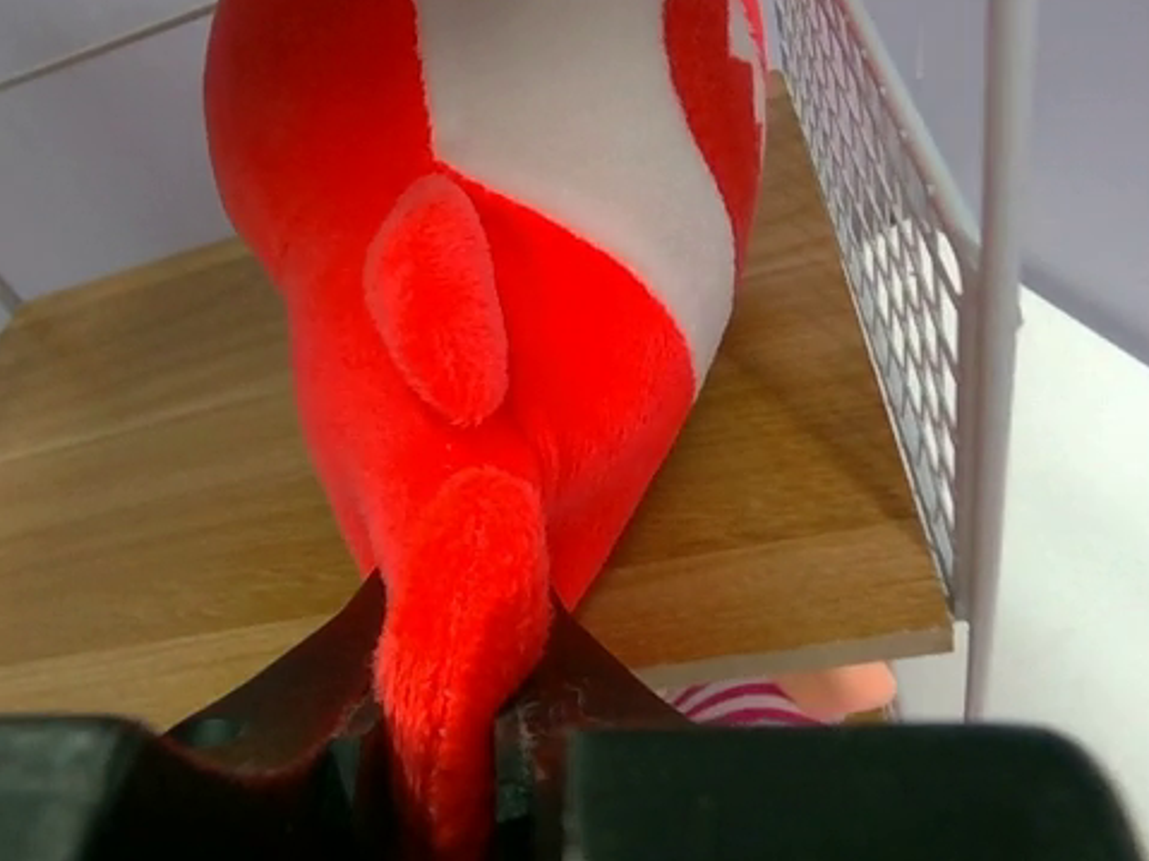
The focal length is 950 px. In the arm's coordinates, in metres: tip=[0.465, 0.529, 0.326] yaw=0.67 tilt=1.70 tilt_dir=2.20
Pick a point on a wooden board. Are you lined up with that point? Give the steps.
Wooden board: at (106, 543)
Going straight down, the gripper lands at: (465, 553)
Offset right in the image ≈ -0.114 m
Offset up in the image ≈ 0.064 m
Image right, in the arm's axes = (cos(yaw), sin(yaw)) = (cos(0.67), sin(0.67)) = (0.784, 0.621)
Image up, in the arm's axes = (-sin(yaw), cos(yaw)) = (-0.621, 0.784)
Move = offset right · image right + offset up · image up = -0.114 · (0.784, 0.621) + 0.064 · (-0.621, 0.784) = (-0.129, -0.021) m
New position = tip + move = (0.465, 0.529) + (-0.129, -0.021) = (0.336, 0.508) m
Length of the move = √((-0.129)² + (-0.021)²) = 0.131 m
Lined up (within 0.02 m)? 0.131 ≥ 0.02, so no
